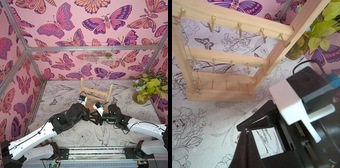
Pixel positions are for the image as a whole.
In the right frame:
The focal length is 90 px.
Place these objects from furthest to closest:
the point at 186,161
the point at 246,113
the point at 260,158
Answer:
1. the point at 246,113
2. the point at 186,161
3. the point at 260,158

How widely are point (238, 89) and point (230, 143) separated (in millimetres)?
174

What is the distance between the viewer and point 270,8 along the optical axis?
2.131 feet

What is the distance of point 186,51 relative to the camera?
17.2cm

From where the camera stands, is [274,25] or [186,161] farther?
[186,161]

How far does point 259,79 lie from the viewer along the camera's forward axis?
0.30m

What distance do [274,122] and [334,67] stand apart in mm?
593

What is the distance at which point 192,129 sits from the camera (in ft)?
0.89

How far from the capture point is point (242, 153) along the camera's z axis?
0.219ft

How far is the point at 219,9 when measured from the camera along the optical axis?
0.13m

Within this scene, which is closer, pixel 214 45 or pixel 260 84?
pixel 260 84

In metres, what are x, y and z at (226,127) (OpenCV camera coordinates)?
(-0.102, 0.136, 0.312)

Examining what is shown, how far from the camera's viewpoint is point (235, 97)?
1.157ft

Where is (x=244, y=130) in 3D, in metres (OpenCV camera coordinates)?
(-0.012, 0.042, 0.091)

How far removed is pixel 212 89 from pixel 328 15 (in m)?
0.53

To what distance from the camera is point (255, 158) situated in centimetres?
6.3

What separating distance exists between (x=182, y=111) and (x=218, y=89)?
0.412 feet
